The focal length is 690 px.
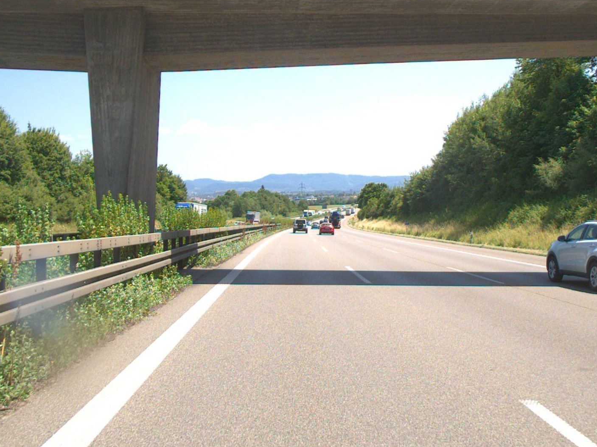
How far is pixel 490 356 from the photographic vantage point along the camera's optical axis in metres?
8.04

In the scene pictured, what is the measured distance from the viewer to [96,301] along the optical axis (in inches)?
387

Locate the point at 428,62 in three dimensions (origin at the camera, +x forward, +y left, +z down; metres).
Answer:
(20.62, -3.91, -4.64)

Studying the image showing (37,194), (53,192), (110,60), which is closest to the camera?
(110,60)

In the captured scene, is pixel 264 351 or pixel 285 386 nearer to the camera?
pixel 285 386

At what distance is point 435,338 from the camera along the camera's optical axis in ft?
30.4

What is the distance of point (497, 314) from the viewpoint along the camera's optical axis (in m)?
11.9

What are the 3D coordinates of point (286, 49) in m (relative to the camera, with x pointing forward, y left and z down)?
(18.19, 0.33, -4.42)

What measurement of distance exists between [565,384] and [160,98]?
15.9 metres

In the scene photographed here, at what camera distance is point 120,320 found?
369 inches

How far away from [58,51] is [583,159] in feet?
131

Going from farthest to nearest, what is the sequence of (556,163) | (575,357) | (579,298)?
1. (556,163)
2. (579,298)
3. (575,357)

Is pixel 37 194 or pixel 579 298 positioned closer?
pixel 579 298

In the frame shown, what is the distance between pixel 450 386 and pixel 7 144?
6768 cm

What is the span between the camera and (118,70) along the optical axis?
1711 centimetres

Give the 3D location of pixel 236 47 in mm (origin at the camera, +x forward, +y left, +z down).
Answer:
(18002, 1629, -4415)

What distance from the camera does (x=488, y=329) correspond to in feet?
32.9

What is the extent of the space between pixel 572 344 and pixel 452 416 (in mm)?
4070

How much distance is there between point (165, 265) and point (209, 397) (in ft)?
31.4

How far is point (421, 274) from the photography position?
2072cm

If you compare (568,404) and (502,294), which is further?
(502,294)

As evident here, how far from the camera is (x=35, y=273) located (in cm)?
1010

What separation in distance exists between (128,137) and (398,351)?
10.9 meters
